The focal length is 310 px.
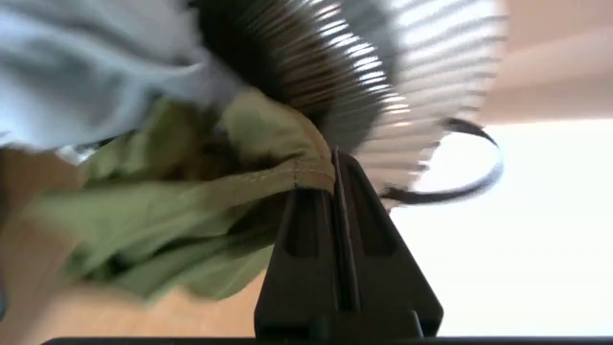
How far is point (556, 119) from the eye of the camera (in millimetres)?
637

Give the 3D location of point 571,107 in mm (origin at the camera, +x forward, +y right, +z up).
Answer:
(615, 523, 131)

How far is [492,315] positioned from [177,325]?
62.5 cm

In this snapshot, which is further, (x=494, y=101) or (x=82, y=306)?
(x=494, y=101)

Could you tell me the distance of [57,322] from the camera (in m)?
0.535

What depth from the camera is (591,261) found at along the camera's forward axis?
0.545 metres

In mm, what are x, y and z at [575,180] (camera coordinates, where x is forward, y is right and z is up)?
(612, 527, -13)

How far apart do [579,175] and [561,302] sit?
245mm

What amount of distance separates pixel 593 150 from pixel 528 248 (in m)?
0.222

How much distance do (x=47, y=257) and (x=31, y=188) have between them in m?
0.119

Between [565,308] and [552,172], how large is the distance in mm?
266

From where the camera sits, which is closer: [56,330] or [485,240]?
[56,330]

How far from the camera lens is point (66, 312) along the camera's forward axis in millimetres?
540

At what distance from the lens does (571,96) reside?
0.611 m

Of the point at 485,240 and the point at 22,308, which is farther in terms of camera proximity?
the point at 485,240

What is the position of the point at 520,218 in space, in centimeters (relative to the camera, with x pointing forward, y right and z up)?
(65.5, 44.9, -9.5)

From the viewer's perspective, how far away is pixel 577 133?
61.7cm

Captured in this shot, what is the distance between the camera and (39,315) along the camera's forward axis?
52.3 cm

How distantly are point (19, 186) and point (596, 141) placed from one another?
1017 mm

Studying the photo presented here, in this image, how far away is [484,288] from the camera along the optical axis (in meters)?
0.637

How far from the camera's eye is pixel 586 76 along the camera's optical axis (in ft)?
1.933
